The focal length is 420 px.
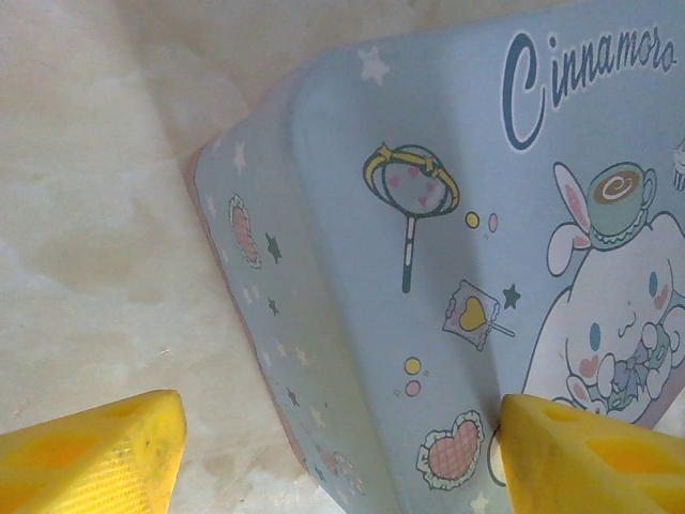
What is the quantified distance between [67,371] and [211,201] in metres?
0.060

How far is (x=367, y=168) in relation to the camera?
69 millimetres

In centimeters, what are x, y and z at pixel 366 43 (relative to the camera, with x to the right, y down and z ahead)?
(0.5, -3.6, 6.9)

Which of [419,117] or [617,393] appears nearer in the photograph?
[419,117]

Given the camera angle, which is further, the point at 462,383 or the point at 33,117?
the point at 33,117

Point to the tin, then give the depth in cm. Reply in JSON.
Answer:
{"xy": [450, 193], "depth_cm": 7.8}

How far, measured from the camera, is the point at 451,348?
81mm

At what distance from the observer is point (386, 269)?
73mm

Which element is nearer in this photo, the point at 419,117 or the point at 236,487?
the point at 419,117

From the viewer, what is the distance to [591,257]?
106 millimetres

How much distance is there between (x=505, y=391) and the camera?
9.1 cm

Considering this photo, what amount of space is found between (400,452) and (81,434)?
56mm

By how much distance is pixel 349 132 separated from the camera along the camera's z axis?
67mm

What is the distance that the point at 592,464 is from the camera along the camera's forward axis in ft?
0.205

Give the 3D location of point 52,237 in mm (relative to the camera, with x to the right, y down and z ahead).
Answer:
(-74, -6, 109)

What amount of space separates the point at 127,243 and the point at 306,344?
63 millimetres

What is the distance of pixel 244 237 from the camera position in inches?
3.90

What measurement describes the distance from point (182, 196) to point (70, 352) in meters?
0.053
